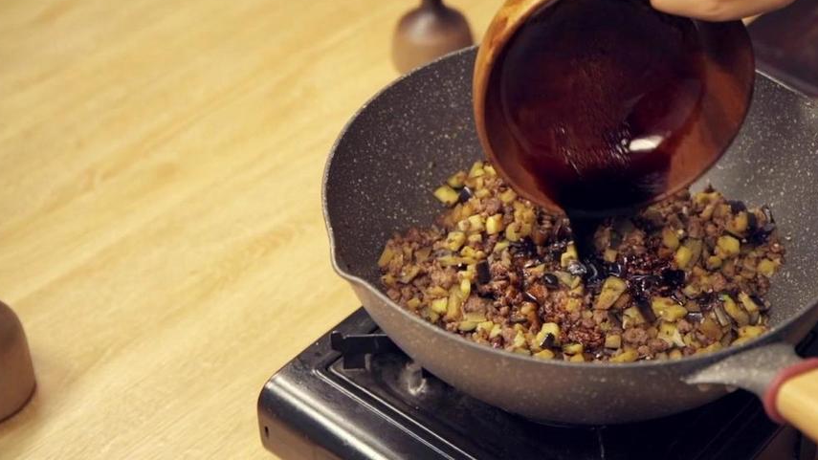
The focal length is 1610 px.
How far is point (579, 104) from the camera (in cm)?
82.1
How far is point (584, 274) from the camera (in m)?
0.839
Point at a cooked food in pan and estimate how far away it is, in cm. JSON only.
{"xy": [592, 295], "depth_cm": 83.3}
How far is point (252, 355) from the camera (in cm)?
91.0
